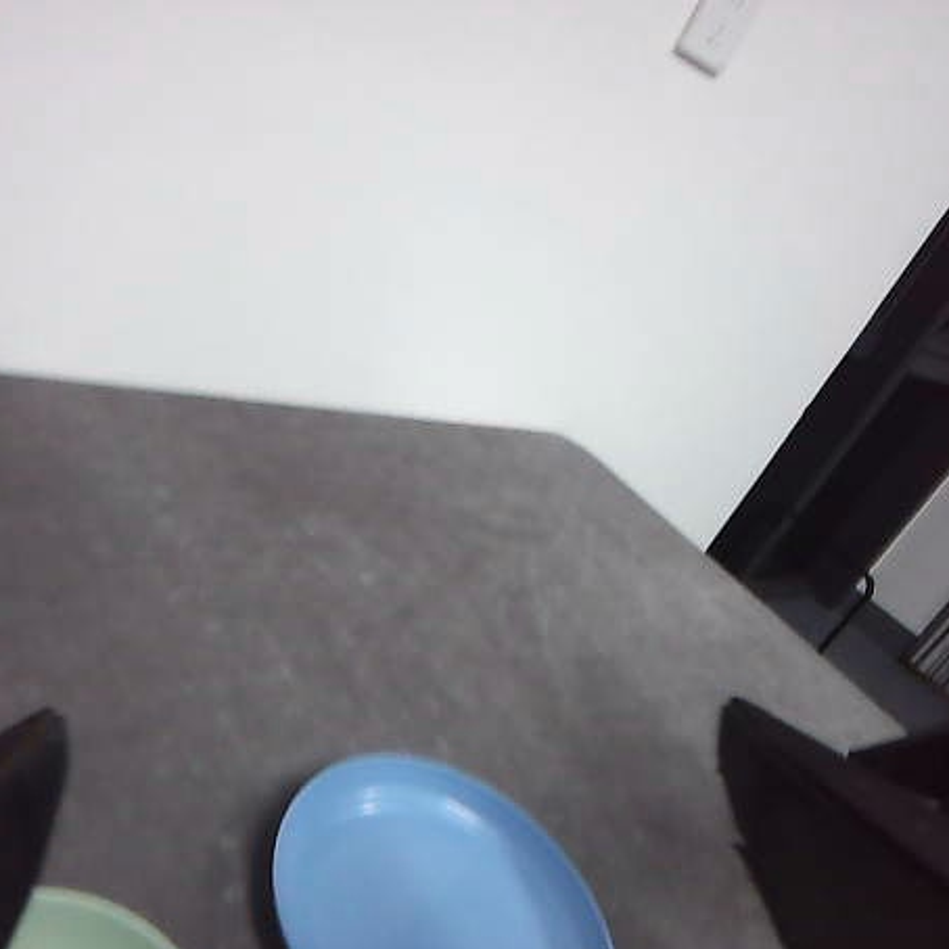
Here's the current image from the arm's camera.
**Question:** Is the plate @ (425, 889) positioned right of where the gripper is?
**Answer:** Yes.

**Question:** After a forward step of 17 centimetres, would the gripper's fingertips sit short of the plate @ (425, 889)?
**Answer:** Yes.

